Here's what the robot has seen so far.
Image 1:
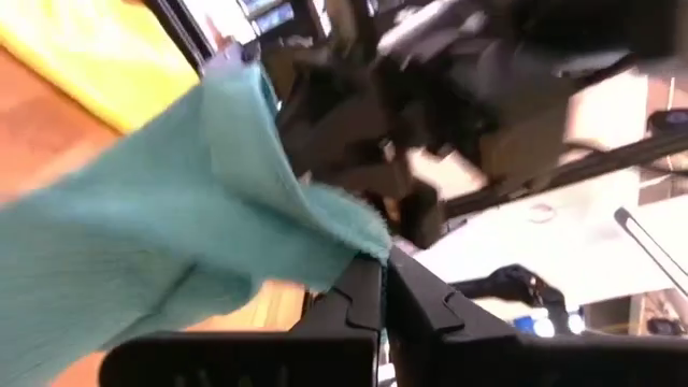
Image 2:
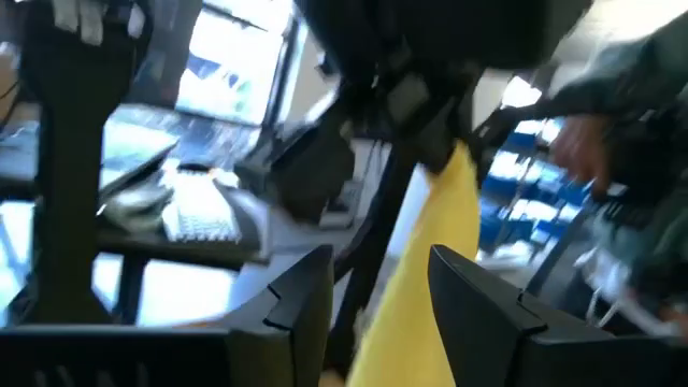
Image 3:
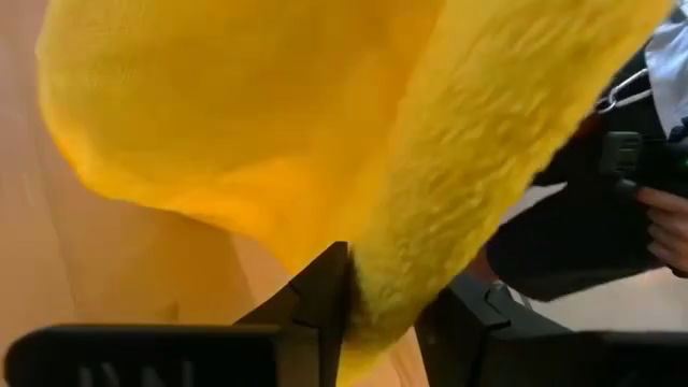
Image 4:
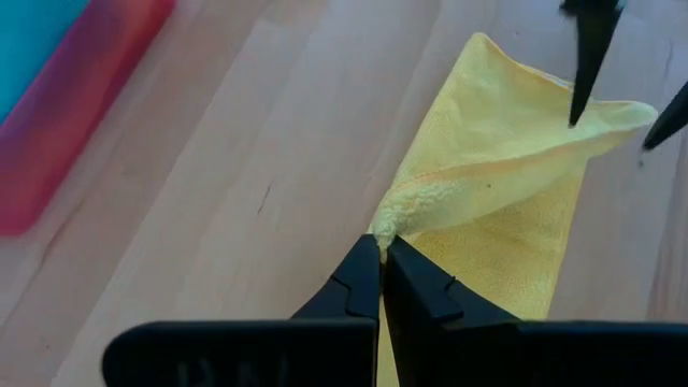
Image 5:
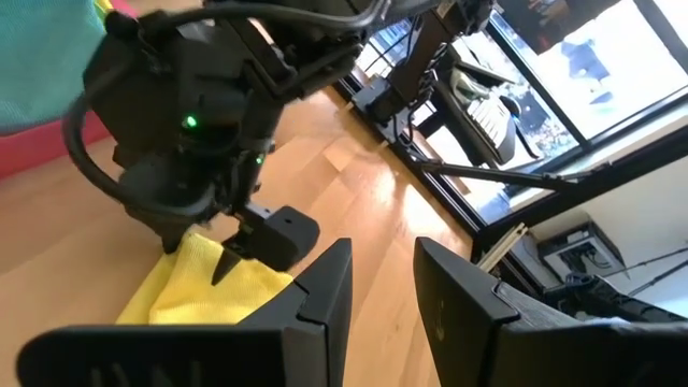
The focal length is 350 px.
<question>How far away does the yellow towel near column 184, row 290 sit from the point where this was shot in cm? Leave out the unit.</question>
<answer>33.5</answer>
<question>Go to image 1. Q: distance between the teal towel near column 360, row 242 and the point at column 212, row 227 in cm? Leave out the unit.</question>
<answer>4.8</answer>
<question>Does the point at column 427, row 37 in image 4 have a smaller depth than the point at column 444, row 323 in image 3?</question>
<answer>no</answer>
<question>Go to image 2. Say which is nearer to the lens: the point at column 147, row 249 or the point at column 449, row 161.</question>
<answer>point at column 449, row 161</answer>
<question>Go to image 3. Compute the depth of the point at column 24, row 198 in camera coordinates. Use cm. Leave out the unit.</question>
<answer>19.0</answer>
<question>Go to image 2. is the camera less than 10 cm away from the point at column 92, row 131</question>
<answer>no</answer>
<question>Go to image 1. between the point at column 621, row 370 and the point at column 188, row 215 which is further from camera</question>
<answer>point at column 188, row 215</answer>
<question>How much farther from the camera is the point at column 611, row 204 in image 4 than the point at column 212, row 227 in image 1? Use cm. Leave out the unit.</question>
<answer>17.3</answer>
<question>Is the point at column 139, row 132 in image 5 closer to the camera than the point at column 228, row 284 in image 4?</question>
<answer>yes</answer>
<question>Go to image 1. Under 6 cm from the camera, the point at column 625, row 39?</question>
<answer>no</answer>
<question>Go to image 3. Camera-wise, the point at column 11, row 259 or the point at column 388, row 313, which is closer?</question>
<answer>point at column 388, row 313</answer>
